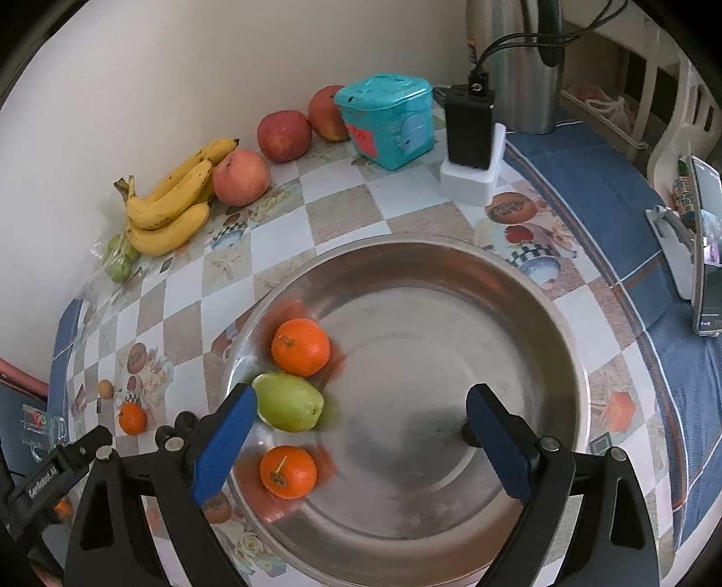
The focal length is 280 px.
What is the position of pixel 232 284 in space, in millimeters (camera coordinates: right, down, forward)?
(-126, -26, 255)

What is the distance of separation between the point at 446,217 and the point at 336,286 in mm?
115

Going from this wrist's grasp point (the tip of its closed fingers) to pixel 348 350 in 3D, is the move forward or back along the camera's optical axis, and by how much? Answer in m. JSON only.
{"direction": "forward", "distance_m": 0.069}

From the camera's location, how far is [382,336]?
195mm

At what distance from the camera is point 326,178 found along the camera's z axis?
0.936ft

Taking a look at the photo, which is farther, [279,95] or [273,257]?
[279,95]

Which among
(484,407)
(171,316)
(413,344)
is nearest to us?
(484,407)

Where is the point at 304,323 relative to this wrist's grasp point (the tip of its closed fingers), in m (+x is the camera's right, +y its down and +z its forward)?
(-0.038, -0.028, 0.054)

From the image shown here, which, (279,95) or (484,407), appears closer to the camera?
(484,407)

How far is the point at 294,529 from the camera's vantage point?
0.14 meters

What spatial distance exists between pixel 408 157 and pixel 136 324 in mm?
397

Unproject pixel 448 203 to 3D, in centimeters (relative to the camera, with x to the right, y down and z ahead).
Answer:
(8.2, -9.8, 23.1)

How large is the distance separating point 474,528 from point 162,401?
301mm

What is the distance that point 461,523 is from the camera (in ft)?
0.42

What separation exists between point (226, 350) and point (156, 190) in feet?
0.94

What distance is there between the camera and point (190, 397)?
218 millimetres

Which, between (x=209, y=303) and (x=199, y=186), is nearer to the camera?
(x=209, y=303)

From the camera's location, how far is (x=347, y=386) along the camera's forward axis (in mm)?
187

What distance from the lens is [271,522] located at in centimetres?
13.5

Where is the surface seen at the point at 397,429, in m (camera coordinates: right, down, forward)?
(0.025, 0.077, 0.167)

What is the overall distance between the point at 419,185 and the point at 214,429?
0.26 meters

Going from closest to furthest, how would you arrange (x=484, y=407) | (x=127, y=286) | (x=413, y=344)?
(x=484, y=407), (x=413, y=344), (x=127, y=286)

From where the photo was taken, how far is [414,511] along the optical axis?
5.53 inches

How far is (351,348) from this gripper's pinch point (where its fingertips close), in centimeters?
7.0

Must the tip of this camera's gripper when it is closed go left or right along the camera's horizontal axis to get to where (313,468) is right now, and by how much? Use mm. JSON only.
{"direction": "left", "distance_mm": 31}

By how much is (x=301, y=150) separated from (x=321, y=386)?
294 millimetres

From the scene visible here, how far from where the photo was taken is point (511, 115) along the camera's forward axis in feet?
0.81
